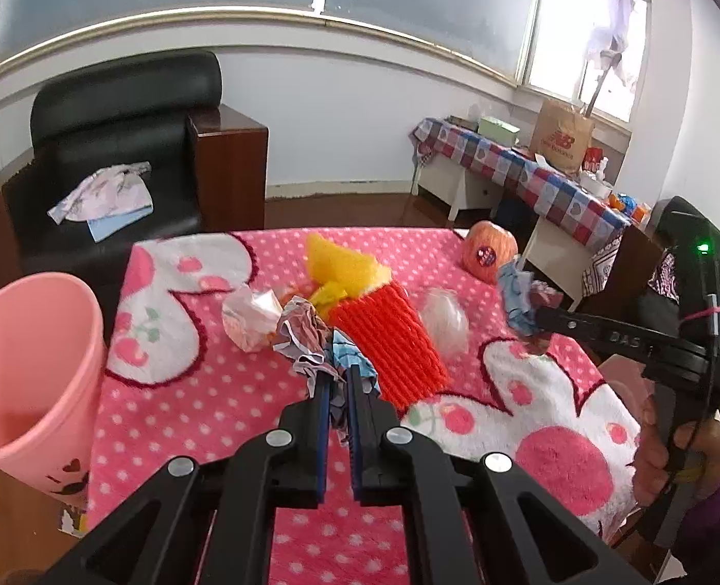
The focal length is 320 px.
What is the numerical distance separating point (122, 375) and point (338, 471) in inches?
7.33

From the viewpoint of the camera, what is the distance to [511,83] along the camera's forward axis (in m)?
1.721

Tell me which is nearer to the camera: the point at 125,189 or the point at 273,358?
the point at 273,358

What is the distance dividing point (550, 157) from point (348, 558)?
1839mm

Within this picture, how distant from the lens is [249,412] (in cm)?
21.6

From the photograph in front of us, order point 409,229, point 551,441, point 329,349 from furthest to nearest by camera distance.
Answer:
point 409,229, point 551,441, point 329,349

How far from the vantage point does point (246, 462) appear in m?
0.066

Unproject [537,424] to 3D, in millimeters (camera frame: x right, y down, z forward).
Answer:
(169, 122, 246)

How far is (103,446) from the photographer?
14.8 centimetres

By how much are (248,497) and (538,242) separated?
162.1 cm

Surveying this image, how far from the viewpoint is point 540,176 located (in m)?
1.208

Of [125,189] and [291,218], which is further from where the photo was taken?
[291,218]

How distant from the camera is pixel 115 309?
0.681 metres

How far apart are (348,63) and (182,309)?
1566mm

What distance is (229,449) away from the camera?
188 mm

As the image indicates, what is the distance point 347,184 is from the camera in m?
1.801

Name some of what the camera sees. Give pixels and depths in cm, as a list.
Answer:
- pink cloth (187, 411): 20.1 cm
- crumpled wrapper (308, 339): 13.9 cm

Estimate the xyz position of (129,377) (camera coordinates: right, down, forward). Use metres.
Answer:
(-0.185, 0.069, 0.200)
